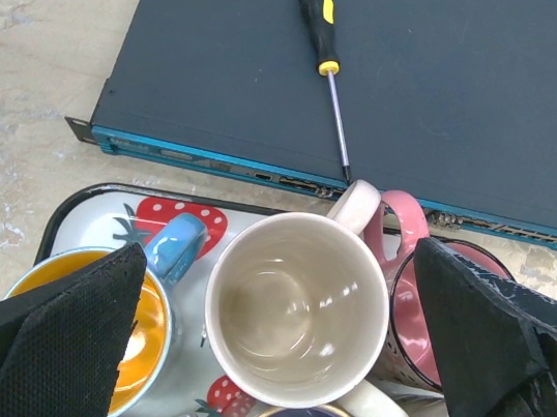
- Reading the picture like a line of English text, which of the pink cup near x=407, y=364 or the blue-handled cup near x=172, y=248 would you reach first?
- The blue-handled cup.
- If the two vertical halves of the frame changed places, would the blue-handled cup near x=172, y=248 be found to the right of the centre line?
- Yes.
